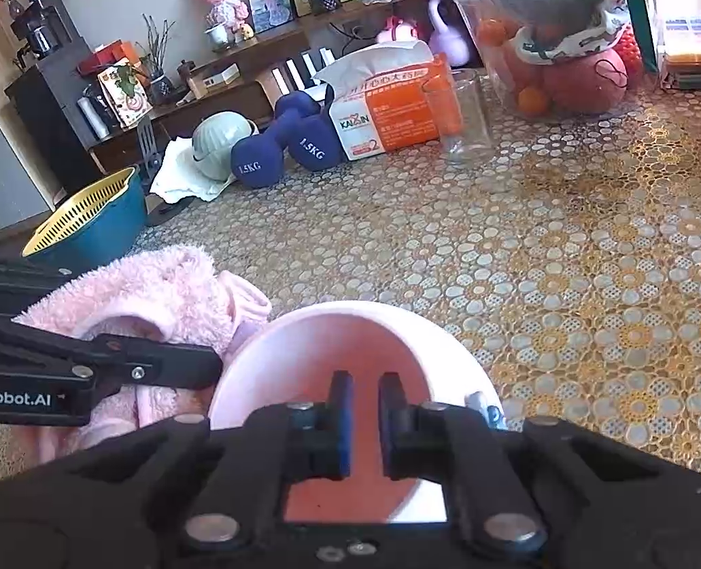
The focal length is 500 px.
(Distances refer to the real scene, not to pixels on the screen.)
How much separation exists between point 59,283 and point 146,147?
0.461 metres

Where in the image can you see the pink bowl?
[347, 344]

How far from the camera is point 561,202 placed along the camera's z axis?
14.13 inches

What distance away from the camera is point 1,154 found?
2.692 metres

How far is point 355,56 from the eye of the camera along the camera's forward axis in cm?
49.2

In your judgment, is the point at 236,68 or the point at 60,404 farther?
the point at 236,68

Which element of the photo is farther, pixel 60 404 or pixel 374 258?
pixel 374 258

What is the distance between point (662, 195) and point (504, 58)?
0.241 meters

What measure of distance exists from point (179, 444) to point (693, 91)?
0.546 metres

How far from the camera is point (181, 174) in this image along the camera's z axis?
2.132 feet

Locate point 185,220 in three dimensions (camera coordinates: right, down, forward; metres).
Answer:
(-0.210, -0.080, 0.617)

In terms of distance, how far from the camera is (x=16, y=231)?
317.8cm

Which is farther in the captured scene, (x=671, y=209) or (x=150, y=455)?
(x=671, y=209)

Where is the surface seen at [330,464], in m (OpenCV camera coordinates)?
(-0.004, 0.035, 0.094)

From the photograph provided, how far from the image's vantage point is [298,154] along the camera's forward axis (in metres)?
0.552

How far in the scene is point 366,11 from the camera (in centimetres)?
174.6

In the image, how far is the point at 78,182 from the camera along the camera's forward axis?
2.605m

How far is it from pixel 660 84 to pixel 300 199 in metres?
0.407
